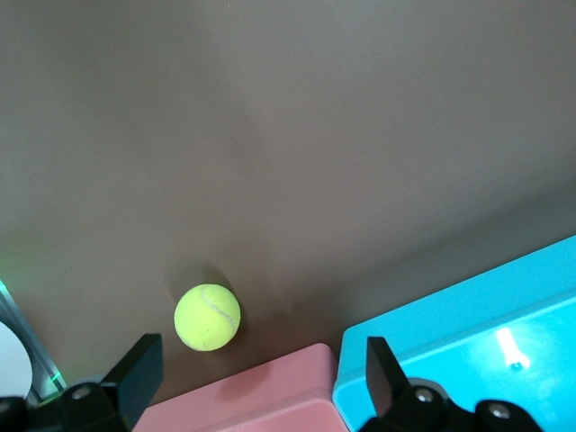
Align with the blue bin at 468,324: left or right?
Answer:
Right
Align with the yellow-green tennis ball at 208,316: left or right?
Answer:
Left
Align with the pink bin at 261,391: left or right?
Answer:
Left
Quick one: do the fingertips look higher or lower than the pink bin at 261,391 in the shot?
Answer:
Higher
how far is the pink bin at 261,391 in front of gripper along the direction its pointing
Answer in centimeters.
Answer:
15.8 centimeters
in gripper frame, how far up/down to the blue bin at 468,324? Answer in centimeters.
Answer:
3.6 centimeters down
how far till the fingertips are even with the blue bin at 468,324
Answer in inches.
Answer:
4.0 inches
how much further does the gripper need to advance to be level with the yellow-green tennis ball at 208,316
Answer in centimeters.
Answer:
17.2 centimeters
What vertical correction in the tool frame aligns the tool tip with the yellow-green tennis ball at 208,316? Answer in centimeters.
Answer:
5.7 centimeters down
